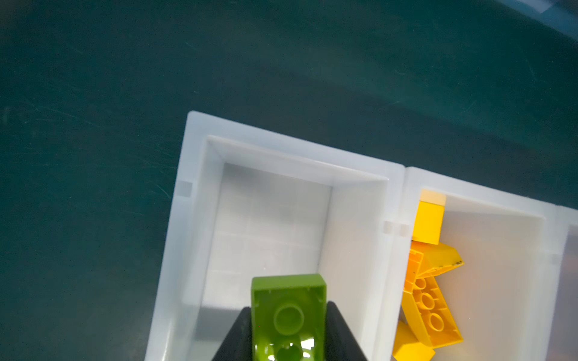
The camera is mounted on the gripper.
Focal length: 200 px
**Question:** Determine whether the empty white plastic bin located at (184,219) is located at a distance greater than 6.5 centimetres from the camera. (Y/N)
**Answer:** Y

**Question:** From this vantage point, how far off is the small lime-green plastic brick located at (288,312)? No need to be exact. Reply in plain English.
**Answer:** The small lime-green plastic brick located at (288,312) sits about 8 centimetres away.

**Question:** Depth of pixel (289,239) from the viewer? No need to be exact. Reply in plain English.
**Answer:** Maybe 18 centimetres.

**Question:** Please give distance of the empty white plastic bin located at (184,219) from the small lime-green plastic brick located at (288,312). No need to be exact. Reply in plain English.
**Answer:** roughly 6 centimetres

